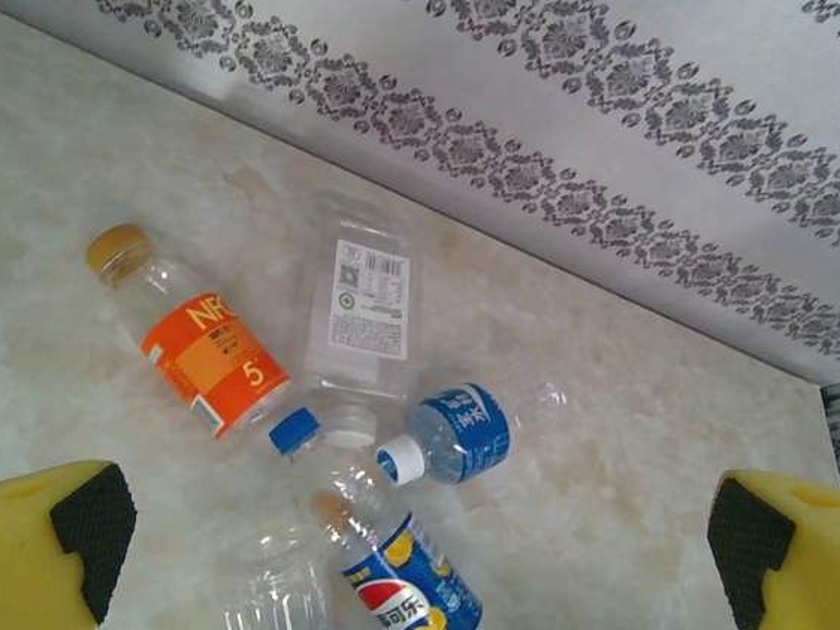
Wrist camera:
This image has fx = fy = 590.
### which direction does the orange-label bottle at (193, 343) need to be dragged to reach the white label at (365, 306), right or left?
right

### gripper needs to avoid the Pepsi bottle at (387, 560) — move left or right?
right

### To place the Pepsi bottle at (387, 560) at the orange-label bottle at (193, 343), would a person move it down or up in the picture?
up

### In the image, going from the Pepsi bottle at (387, 560) to the white label at (365, 306), is the direction up or down?
up

